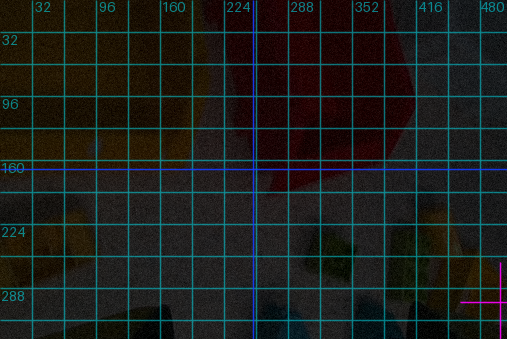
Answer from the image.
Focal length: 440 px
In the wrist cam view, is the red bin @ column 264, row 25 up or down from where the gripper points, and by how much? 0.029 metres up
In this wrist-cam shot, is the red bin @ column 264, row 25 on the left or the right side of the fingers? Left
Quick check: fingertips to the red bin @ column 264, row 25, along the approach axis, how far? 0.217 metres
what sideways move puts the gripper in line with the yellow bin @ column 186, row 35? 0.061 metres to the left
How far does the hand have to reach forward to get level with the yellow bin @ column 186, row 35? 0.187 metres
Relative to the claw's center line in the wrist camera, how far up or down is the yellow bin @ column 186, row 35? 0.028 metres up
